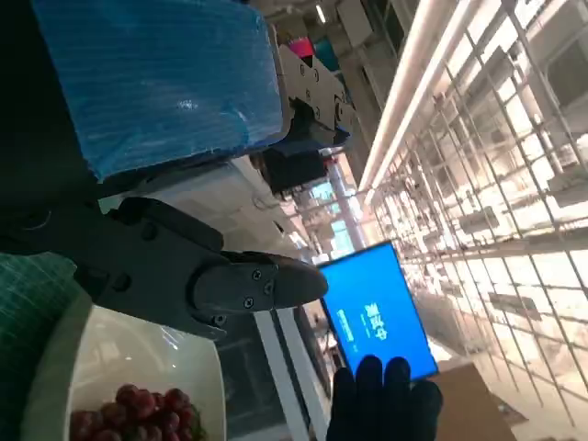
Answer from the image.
- the surface at 257,221 or the surface at 375,322 nearer to camera
Tell me briefly.
- The surface at 375,322, it seems.
- the surface at 342,314 or the surface at 384,191 nearer to camera
Tell me briefly.
- The surface at 342,314, it seems.
- the surface at 315,383 or the surface at 138,367 nearer to camera
Tell me briefly.
- The surface at 138,367, it seems.
- Depth to the surface at 378,194, please. Measure in metres. Tell me briefly.
- Approximately 5.80 m.
